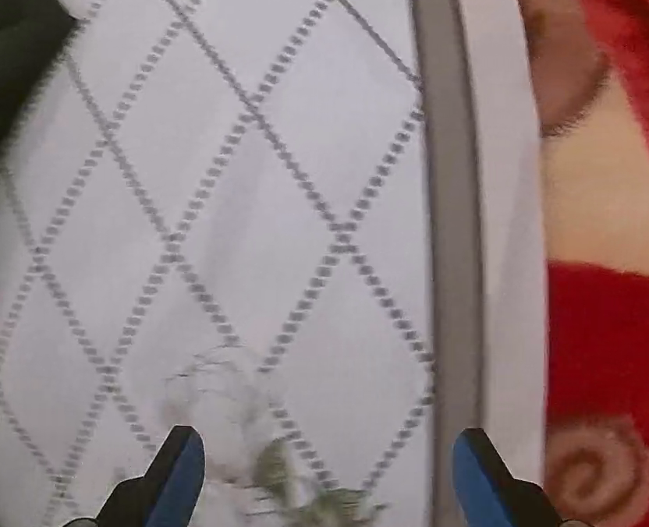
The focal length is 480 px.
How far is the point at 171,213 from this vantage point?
17.3 centimetres

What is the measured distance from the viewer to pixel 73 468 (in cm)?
17.6

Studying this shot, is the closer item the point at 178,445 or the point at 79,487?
the point at 178,445

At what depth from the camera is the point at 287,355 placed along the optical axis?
15.9 centimetres

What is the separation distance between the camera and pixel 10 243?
18.7 centimetres

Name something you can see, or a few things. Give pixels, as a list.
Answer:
- white quilted sheet (253,134)

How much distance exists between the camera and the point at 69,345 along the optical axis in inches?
7.05

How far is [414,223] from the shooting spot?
6.02 inches

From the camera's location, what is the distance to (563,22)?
0.160 m

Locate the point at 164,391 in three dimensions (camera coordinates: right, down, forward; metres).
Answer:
(-0.060, 0.047, 0.170)

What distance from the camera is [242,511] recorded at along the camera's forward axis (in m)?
0.157

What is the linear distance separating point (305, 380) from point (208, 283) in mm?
49

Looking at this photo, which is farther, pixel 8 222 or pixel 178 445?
pixel 8 222

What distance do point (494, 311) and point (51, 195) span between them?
0.183 meters

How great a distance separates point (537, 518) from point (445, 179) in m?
0.107

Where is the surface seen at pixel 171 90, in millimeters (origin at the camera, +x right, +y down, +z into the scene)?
(-60, -70, 177)

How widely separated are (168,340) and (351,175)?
0.291 feet
